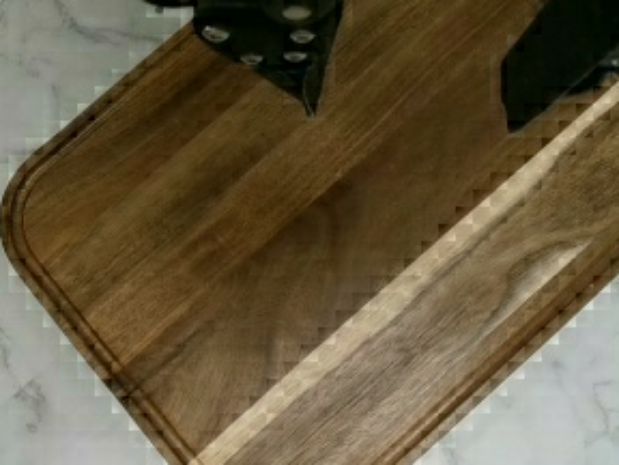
Prompt: Please report the distance between the lens and the dark wooden tray near (x=336, y=274). I need it in mm.
Response: Maybe 424 millimetres.

Prompt: Tell me the distance from the camera to the spot at (x=411, y=414). I need it in mm.
Response: 411 millimetres, roughly.

Prompt: What distance separates the spot at (x=400, y=106) from the camera? I need it in mm.
Response: I'd estimate 442 millimetres.

